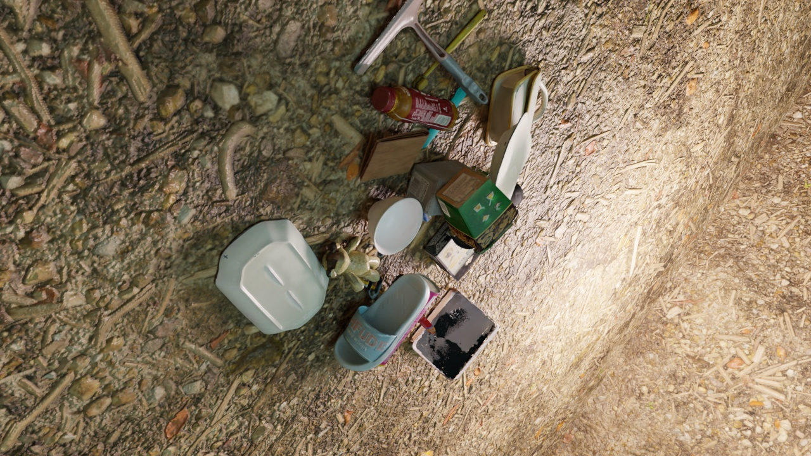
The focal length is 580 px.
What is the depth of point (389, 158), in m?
1.011
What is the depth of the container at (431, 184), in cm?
112.9
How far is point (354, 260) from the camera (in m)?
1.060
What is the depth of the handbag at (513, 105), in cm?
121.3
